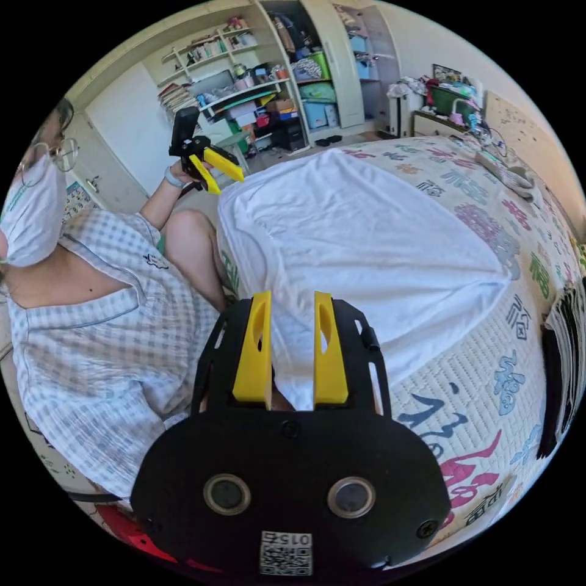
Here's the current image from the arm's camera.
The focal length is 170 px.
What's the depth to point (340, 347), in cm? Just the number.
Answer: 7.7
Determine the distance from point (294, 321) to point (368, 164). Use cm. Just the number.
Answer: 43.5
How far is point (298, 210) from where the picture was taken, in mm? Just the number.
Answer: 290
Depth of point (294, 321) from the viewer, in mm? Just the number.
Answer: 200
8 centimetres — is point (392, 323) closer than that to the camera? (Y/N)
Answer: N.
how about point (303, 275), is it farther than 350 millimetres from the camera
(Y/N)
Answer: N.
